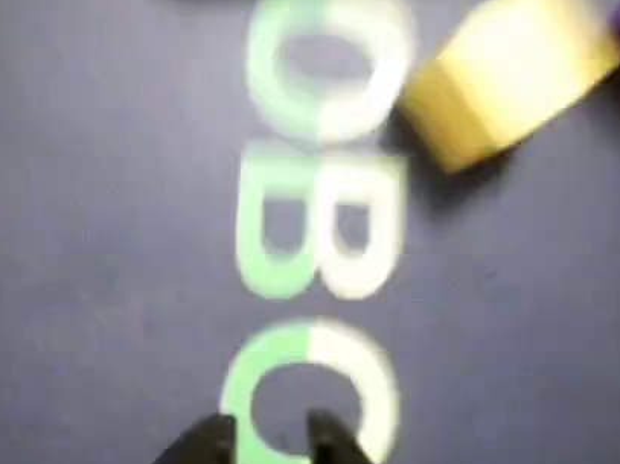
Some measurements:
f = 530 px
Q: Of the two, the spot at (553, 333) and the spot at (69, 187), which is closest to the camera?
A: the spot at (69, 187)
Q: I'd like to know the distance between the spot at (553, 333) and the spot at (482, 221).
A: approximately 3.7 centimeters
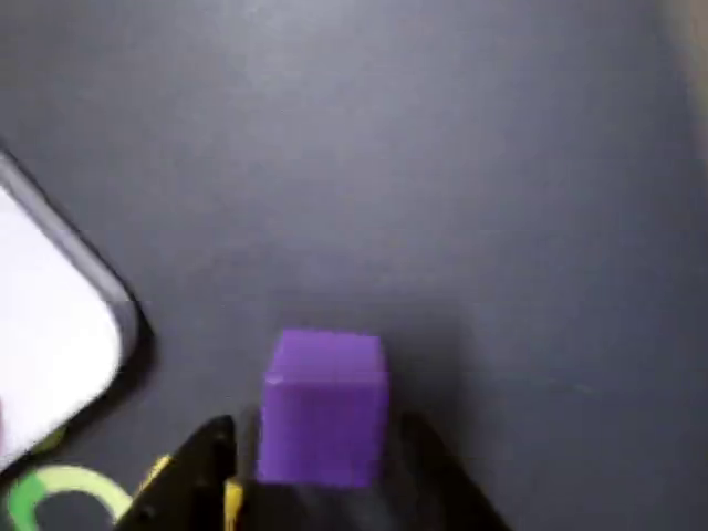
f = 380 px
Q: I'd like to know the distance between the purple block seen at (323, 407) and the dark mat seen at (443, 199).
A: approximately 5.2 centimeters
